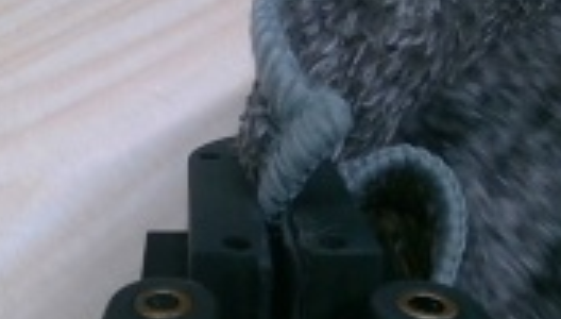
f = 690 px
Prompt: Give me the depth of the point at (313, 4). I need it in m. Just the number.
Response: 0.100

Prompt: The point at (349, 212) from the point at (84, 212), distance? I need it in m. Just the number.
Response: 0.083

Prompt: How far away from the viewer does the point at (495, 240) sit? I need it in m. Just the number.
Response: 0.150

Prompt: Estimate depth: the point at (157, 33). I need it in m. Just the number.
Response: 0.181

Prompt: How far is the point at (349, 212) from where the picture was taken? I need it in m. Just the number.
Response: 0.088

